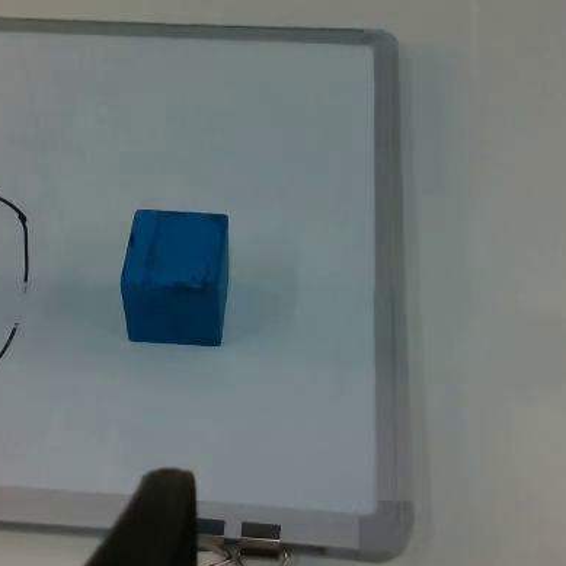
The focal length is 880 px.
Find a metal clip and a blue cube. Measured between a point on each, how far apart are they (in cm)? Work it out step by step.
Metal clip: at (258, 565), depth ≈ 38.7 cm
Blue cube: at (175, 278), depth ≈ 41.8 cm
Offset in the image plane ≈ 13.1 cm
Depth offset = 41.8 - 38.7 = 3.1 cm
Total distance = √(offset in the image plane² + depth offset²) = √(13.1² + 3.1²) = 13.5 cm
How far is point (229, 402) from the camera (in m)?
0.434
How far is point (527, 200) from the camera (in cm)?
52.0
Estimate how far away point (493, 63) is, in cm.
60.2
